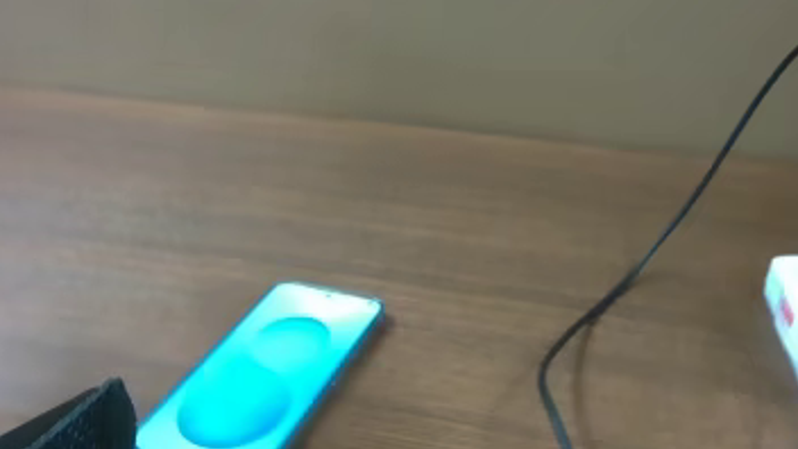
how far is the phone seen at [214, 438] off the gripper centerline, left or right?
left 4.7 in
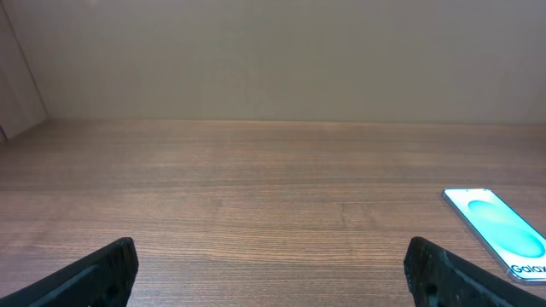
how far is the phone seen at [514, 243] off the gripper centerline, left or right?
right 10.8 in
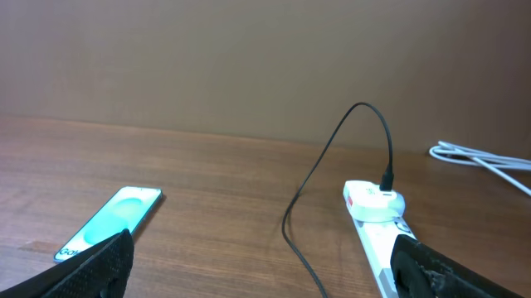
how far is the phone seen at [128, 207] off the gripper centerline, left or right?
left 7.6 in
